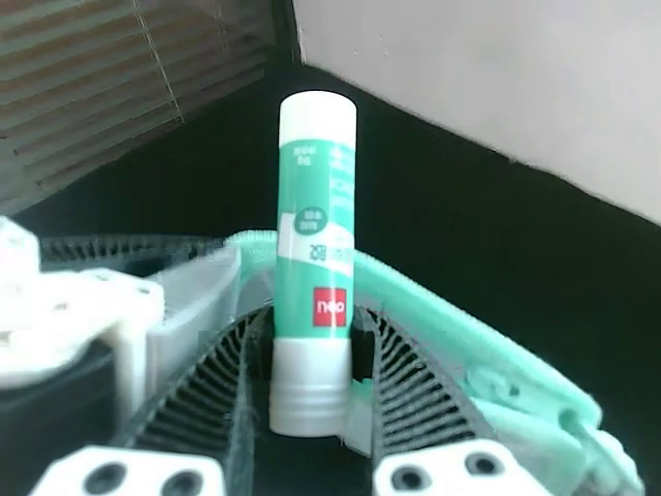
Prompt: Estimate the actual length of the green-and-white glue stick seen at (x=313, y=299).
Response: 0.092m.

